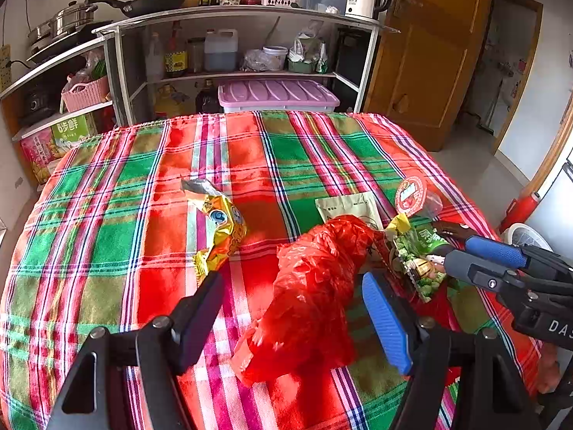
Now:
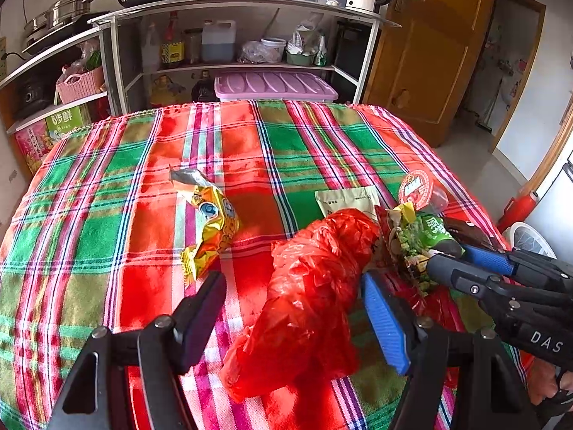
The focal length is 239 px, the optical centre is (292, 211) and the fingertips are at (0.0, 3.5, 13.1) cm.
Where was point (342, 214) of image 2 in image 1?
[339, 220]
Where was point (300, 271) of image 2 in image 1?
[303, 269]
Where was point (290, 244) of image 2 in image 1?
[293, 246]
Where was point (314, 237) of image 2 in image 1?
[315, 240]
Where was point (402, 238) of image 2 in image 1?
[398, 244]
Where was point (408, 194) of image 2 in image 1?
[404, 199]
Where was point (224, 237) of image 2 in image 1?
[233, 241]
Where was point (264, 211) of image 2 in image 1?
[270, 217]
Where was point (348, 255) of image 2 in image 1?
[345, 256]
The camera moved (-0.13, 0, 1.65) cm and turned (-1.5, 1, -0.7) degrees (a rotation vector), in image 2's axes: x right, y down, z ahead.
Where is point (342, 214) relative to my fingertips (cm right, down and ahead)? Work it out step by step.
Same point in image 1: (339, 220)
Lens distortion: small
Corrected for the turn = (339, 220) rotated by (1.5, -1, 0.7) degrees = (335, 214)
Parallax in x = 335 - 342 = -7 px, too small to triangulate
Depth ≈ 13.1 cm
Right of the camera = (x - centre x) · depth / focal length = (342 - 292) · 13.1 / 239 = 2.7 cm
Down from the camera = (y - centre y) · depth / focal length = (214 - 211) · 13.1 / 239 = 0.2 cm
Offset = (right, down, depth) - fingertips = (2.7, 0.2, 13.1) - (0.0, 3.5, 13.1) = (2.7, -3.3, 0.0) cm
Between the fingers? no
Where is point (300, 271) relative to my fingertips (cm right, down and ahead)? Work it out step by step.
Same point in image 1: (303, 269)
Lens distortion: small
Corrected for the turn = (303, 269) rotated by (1.5, -1, 0.7) degrees = (298, 262)
Parallax in y = 262 - 271 = -9 px, too small to triangulate
Depth ≈ 10.6 cm
Right of the camera = (x - centre x) · depth / focal length = (300 - 292) · 10.6 / 239 = 0.4 cm
Down from the camera = (y - centre y) · depth / focal length = (271 - 211) · 10.6 / 239 = 2.7 cm
Offset = (right, down, depth) - fingertips = (0.4, 2.7, 10.6) - (0.0, 3.5, 13.1) = (0.4, -0.8, -2.5) cm
Between the fingers? maybe
